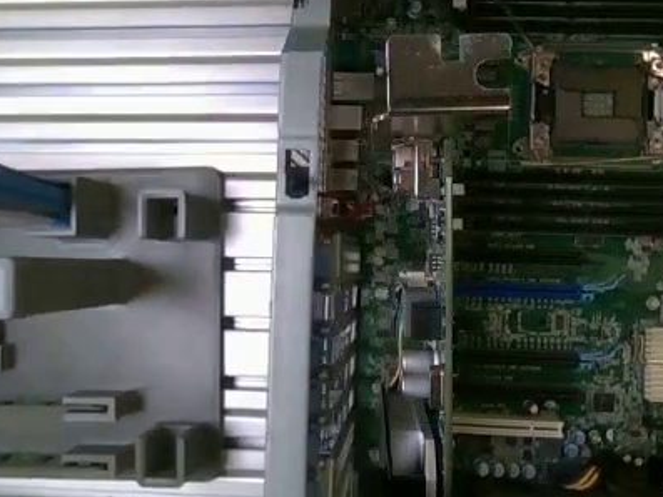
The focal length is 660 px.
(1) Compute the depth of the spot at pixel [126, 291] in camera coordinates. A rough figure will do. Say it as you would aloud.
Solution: forty-four centimetres
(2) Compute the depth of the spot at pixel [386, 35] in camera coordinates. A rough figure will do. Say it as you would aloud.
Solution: forty-one centimetres
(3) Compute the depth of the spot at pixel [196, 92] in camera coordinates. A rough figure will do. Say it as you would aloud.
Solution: forty-five centimetres
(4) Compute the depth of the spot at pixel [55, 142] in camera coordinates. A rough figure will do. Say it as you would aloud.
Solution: forty-six centimetres
